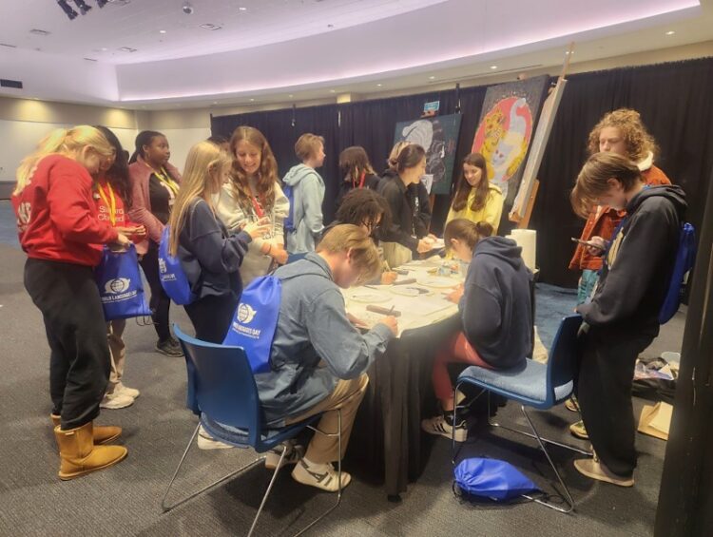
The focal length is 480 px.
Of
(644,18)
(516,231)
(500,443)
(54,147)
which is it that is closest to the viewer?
(54,147)

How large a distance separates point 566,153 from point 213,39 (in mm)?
5483

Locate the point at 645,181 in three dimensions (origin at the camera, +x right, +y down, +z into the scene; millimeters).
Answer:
(1326, -402, 2217)

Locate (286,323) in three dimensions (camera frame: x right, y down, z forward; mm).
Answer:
(-228, 180, 1576)

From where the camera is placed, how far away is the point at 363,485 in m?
1.97

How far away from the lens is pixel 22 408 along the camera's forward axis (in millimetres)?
2598

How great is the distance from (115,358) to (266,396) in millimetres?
1495

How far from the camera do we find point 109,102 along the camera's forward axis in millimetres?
9867

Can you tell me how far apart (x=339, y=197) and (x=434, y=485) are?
7.40 feet

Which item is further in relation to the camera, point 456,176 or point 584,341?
point 456,176

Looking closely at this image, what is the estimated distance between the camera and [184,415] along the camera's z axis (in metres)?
2.54

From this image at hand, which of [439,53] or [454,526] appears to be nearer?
[454,526]

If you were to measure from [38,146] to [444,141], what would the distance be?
4.56m

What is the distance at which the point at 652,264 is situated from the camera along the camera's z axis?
1658 mm

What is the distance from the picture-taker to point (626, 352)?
5.82 feet

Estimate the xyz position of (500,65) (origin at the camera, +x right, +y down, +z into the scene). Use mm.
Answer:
(1554, -2194, 5203)

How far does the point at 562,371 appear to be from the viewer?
1.83 m

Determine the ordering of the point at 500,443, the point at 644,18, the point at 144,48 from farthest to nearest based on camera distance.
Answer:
the point at 144,48 → the point at 644,18 → the point at 500,443

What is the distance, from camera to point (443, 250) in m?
3.21

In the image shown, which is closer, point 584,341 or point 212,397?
point 212,397

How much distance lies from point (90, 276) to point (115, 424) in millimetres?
925

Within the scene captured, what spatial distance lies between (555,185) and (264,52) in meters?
4.81

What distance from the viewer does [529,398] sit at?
6.02 feet
